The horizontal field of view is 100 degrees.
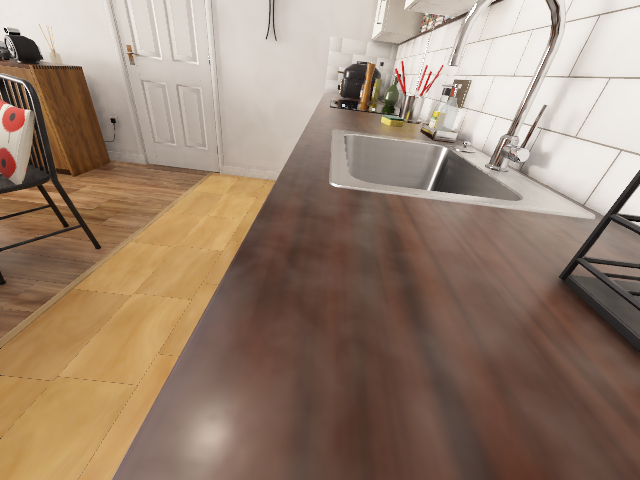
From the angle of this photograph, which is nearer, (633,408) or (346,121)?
(633,408)

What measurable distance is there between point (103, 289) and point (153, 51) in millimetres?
2232

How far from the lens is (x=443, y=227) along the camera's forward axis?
0.374 m

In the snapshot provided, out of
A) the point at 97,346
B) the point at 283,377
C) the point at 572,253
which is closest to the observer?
the point at 283,377

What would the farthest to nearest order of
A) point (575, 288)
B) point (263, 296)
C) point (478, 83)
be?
1. point (478, 83)
2. point (575, 288)
3. point (263, 296)

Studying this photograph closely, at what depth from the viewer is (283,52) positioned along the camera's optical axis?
236.4cm

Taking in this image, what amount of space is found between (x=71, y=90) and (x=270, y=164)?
179.5cm

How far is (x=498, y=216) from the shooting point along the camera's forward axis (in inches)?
16.93

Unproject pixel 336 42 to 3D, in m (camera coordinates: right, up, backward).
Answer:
(0.141, 1.692, -2.304)

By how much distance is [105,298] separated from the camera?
1341 millimetres

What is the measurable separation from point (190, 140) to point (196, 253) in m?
1.660

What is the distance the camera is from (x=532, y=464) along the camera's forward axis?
0.470 feet

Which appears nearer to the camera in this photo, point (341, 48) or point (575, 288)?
point (575, 288)

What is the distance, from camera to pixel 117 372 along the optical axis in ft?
3.429

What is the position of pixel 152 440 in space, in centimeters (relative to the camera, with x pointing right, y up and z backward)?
(-8.3, -10.0, -13.4)

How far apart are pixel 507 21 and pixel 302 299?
1109 mm

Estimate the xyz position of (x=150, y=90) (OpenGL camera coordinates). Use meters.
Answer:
(-1.626, 1.434, -2.580)

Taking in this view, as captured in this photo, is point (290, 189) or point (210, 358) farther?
point (290, 189)

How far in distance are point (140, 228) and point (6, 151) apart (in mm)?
740

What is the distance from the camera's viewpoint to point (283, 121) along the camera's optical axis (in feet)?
8.732

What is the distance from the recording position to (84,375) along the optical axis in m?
1.022

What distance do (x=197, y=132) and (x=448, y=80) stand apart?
244.0cm

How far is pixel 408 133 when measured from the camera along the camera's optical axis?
40.69 inches
